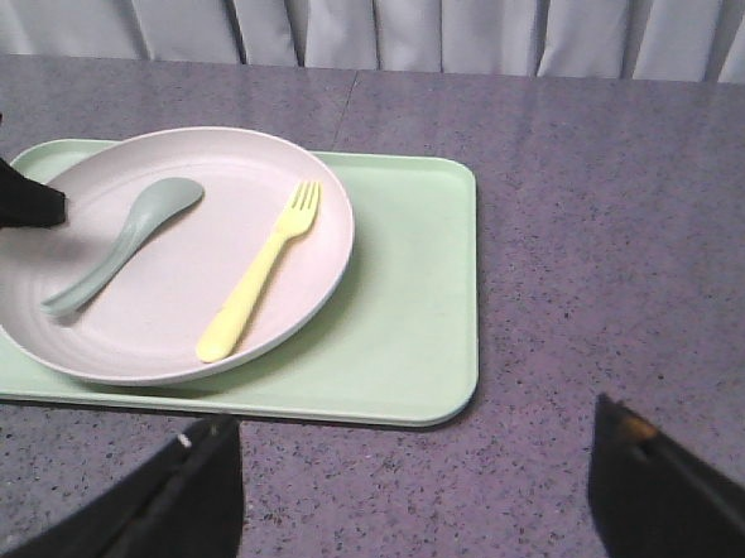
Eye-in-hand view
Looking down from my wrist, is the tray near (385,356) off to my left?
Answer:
yes
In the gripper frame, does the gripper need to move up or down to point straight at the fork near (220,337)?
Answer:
down
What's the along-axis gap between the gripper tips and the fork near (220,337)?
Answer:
24.5 centimeters
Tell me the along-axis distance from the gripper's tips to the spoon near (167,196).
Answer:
37.5 centimeters
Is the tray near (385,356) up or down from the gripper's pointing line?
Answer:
down
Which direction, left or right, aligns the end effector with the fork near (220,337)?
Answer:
left
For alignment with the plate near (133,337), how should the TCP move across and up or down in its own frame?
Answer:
left by 17.0 centimeters / down by 9.4 centimeters
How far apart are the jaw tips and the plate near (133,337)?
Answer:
31.9 centimeters
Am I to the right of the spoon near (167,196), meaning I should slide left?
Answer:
yes
